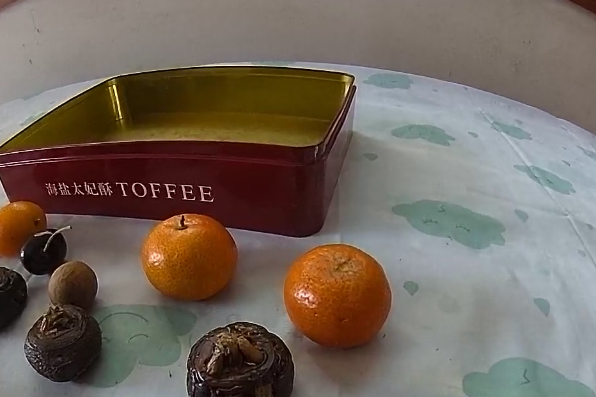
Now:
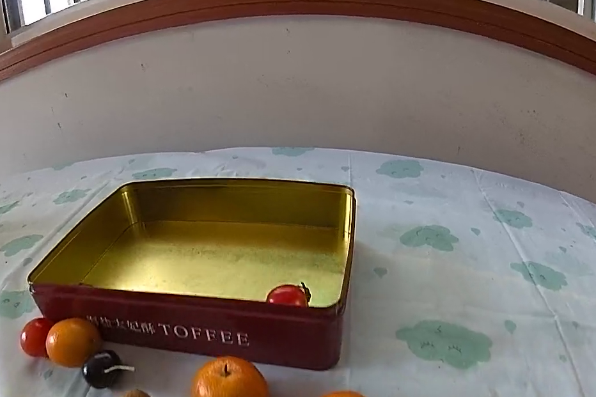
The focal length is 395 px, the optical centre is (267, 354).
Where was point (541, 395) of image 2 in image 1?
[566, 285]
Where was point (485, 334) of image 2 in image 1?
[495, 218]
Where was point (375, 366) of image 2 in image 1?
[370, 235]
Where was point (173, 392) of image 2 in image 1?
[124, 266]
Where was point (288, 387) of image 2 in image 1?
[264, 255]
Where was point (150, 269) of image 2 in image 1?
hidden
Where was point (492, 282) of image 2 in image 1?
[496, 176]
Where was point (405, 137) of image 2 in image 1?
[393, 60]
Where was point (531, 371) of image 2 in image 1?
[550, 260]
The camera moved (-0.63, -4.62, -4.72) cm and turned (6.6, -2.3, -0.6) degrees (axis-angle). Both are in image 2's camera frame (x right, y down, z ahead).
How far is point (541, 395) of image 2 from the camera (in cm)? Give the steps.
Match in image 1: (566, 285)
Lens distortion: too large to triangulate
Estimated depth: about 22.3 cm
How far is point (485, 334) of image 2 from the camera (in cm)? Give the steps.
Match in image 1: (495, 218)
Lens distortion: too large to triangulate
Estimated depth: about 26.3 cm
